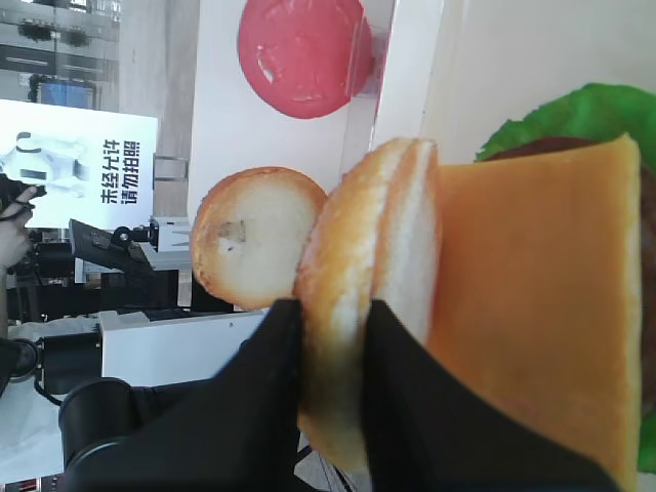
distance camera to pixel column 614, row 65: 0.18m
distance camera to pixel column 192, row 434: 0.07m
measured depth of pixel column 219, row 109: 0.58m
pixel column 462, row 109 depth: 0.25m
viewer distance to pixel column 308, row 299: 0.11m
